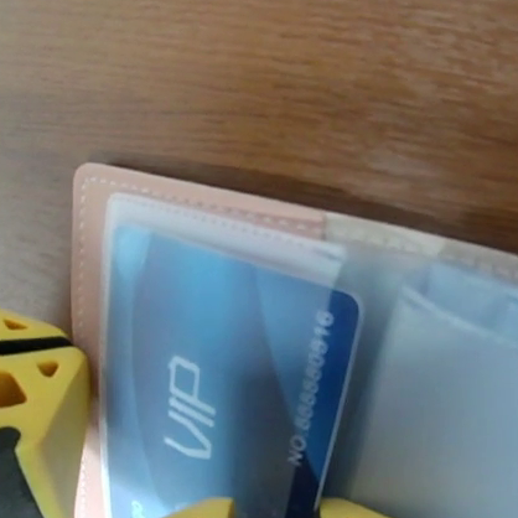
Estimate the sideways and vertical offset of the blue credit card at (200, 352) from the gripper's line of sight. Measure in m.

0.019 to the left, 0.023 up

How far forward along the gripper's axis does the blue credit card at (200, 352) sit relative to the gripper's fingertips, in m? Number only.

0.017

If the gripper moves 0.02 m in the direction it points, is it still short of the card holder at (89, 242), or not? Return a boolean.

True

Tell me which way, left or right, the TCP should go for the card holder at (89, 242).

left

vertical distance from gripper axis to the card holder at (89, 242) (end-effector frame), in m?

0.034 up

